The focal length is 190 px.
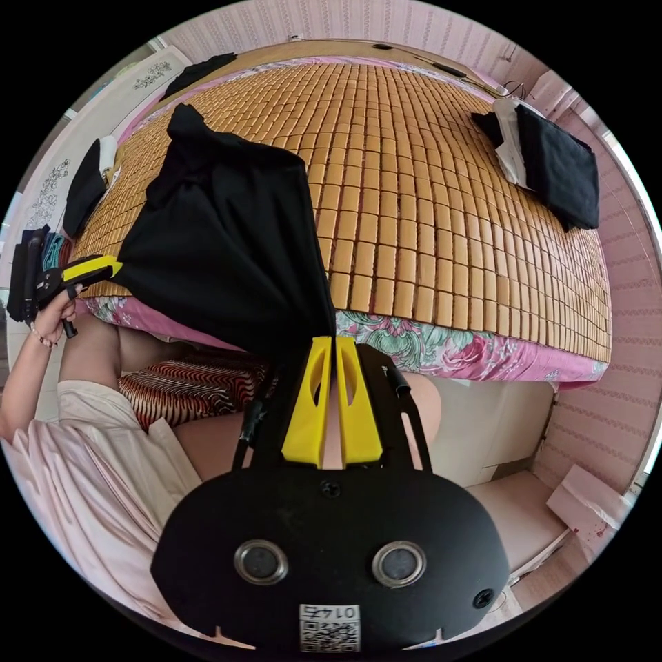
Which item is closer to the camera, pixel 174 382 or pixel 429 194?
pixel 429 194

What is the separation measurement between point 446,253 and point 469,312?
0.337 feet

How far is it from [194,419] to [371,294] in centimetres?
38.3

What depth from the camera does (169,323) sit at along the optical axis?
1.017 feet

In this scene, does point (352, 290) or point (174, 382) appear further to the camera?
point (174, 382)

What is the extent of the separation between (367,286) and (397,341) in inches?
3.73

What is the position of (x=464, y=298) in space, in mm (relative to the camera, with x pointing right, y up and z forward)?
(216, 62, 264)

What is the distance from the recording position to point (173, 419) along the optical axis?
11.15 inches

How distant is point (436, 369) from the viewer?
304 mm

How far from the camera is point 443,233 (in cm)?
26.3

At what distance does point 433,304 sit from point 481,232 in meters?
0.187

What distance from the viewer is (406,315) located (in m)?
0.269

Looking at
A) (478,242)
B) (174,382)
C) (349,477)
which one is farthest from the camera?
(174,382)

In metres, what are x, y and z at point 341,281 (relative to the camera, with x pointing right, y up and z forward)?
(0.016, 0.081, 0.272)

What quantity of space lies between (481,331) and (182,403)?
56.1 cm

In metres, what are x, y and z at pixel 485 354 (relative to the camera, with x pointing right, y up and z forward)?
(0.272, -0.030, 0.273)

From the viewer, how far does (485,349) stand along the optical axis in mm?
271

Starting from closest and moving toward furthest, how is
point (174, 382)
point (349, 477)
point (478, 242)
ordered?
point (349, 477)
point (478, 242)
point (174, 382)

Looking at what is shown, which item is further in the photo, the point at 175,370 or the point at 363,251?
the point at 175,370

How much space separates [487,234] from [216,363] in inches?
28.37

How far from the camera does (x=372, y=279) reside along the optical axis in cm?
27.0

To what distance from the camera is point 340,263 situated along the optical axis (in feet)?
0.892

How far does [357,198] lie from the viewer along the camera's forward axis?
0.269m
